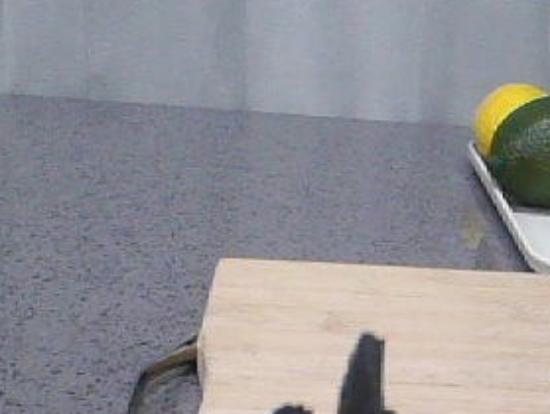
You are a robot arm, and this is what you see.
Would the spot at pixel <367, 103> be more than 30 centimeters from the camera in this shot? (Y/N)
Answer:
Y
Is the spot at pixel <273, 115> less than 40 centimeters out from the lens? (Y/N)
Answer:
N
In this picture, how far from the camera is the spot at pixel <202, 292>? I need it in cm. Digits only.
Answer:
41.8
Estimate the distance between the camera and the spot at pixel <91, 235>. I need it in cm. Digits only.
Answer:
48.0
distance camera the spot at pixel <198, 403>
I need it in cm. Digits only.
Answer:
32.7
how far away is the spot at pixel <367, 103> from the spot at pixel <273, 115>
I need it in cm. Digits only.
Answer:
7.6
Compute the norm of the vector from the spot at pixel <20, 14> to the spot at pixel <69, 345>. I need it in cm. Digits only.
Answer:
44.5
